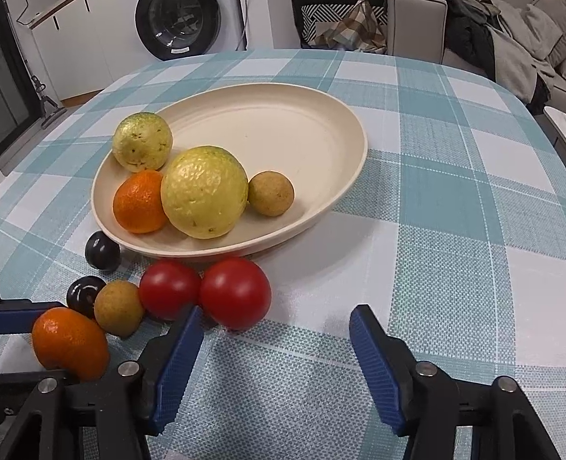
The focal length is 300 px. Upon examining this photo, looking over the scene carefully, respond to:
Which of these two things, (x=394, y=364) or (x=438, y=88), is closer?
(x=394, y=364)

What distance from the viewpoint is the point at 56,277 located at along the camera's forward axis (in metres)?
0.169

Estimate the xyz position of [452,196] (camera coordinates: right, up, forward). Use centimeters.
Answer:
(12.1, 2.5, 18.5)

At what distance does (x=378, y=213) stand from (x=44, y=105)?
9.267 ft

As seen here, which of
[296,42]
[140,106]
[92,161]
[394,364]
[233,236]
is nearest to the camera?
[394,364]

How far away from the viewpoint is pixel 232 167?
15.3cm

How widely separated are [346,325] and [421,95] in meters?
0.289

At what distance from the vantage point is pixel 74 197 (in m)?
0.230

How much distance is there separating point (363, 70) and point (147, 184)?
1.062 ft

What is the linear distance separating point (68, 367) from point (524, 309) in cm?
24.2

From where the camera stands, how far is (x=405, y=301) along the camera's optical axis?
140 millimetres

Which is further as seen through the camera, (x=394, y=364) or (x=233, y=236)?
(x=233, y=236)

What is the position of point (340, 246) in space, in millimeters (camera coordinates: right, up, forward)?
(33, -9, 167)

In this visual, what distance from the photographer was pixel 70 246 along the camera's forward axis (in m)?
0.188

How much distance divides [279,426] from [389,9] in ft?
4.387

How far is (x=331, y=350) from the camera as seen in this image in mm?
129

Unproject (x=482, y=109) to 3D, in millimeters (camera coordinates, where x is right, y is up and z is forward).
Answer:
(238, 145, 271)

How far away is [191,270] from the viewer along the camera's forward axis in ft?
0.456

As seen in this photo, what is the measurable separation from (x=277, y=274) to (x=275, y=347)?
41 mm

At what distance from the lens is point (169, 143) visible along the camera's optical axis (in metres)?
0.216

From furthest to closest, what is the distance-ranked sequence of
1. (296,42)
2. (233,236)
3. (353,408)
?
(296,42), (233,236), (353,408)

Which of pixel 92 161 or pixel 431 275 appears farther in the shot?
pixel 92 161

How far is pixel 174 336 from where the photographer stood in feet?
0.294
